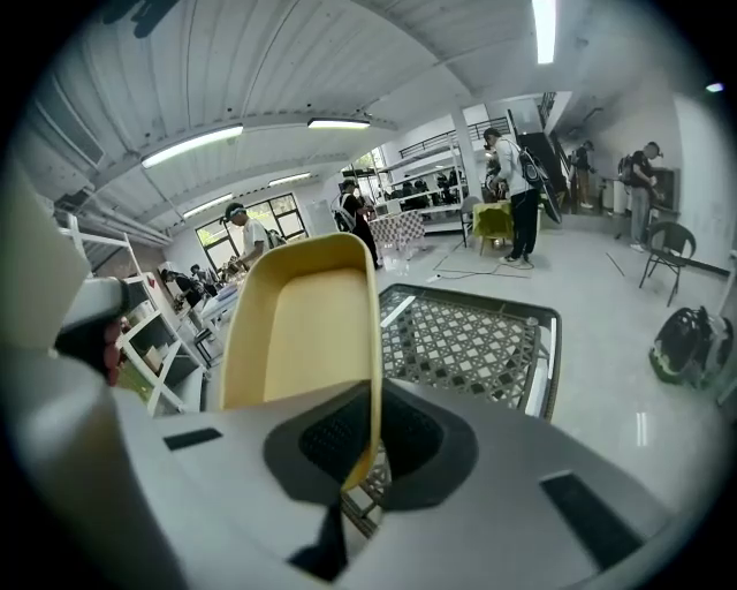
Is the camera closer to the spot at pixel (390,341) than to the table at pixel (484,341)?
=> No.
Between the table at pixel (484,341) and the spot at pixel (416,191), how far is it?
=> 4.43 metres.
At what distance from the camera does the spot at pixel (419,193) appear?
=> 3.83 metres.
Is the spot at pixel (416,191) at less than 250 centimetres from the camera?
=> No.
